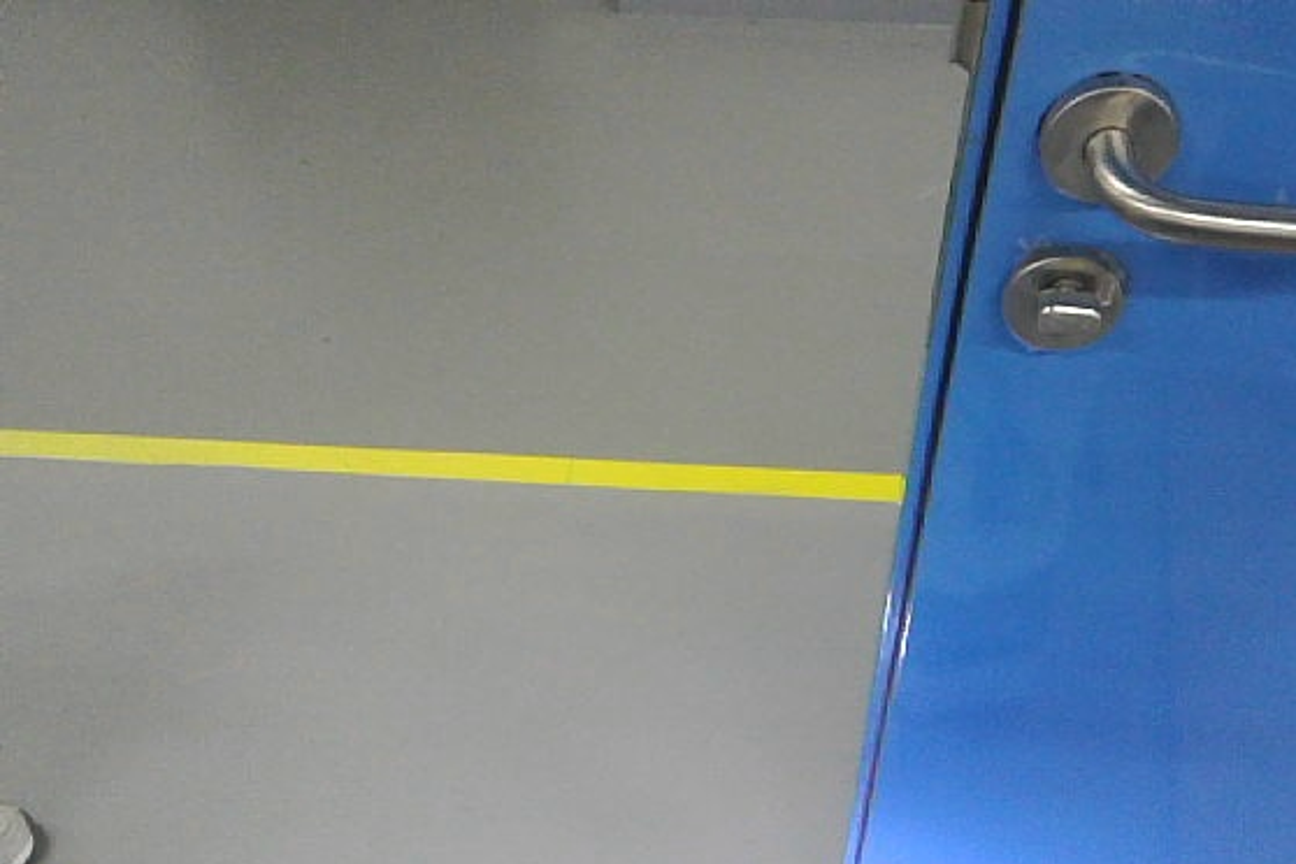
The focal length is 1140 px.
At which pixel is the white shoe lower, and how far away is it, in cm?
(17, 837), 132.2 cm
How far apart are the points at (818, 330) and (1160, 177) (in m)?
1.511
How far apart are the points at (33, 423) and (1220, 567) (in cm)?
184.3
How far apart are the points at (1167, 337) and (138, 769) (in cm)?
137.6
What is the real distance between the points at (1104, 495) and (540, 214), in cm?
176.6
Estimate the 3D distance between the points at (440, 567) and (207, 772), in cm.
40.2
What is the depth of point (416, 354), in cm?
196.9
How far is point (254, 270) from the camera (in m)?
2.196
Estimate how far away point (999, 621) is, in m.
0.717
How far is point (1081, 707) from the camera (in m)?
0.783
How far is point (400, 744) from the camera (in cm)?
145.8
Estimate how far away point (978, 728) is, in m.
0.808
